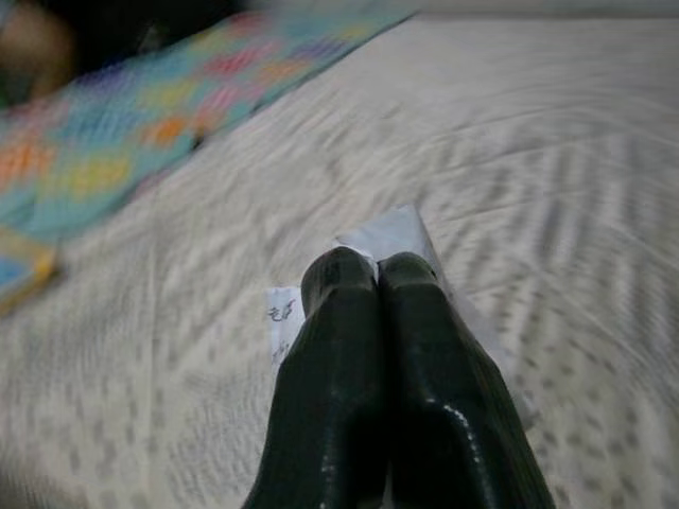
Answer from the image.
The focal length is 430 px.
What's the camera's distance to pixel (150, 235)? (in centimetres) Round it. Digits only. 44
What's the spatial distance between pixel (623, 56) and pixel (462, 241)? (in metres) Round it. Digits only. 0.71
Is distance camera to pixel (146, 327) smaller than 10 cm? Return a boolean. false
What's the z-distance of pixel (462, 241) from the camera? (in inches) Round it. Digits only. 15
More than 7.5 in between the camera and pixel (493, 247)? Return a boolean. true
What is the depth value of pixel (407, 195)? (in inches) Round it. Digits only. 18
